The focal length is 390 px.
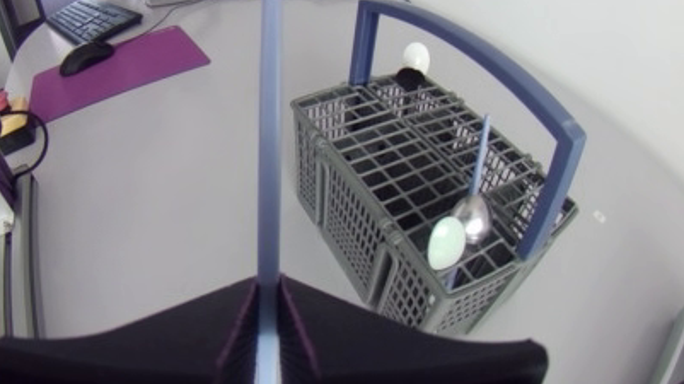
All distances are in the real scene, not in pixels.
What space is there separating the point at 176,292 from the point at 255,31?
1.941 ft

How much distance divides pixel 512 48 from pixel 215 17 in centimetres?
66.6

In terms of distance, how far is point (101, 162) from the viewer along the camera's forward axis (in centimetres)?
43.5

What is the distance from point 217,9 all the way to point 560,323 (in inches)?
36.54

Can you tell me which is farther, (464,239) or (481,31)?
(481,31)

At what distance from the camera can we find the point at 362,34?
0.314 meters

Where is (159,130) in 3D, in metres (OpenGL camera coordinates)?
(-0.249, 0.085, -0.487)

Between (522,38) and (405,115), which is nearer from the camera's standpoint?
(405,115)

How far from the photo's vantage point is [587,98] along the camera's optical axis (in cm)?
63.1

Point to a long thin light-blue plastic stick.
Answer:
[266, 99]

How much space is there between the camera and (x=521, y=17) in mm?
686

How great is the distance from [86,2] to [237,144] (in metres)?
0.924

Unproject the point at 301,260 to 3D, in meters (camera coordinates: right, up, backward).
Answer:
(-0.038, -0.064, -0.360)

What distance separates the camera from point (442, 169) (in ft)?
0.909

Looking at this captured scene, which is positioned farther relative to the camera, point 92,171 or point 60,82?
point 60,82

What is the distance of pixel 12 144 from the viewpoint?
42.9 centimetres

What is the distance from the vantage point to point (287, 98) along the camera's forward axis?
1.812 ft

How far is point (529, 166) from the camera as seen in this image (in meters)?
0.291
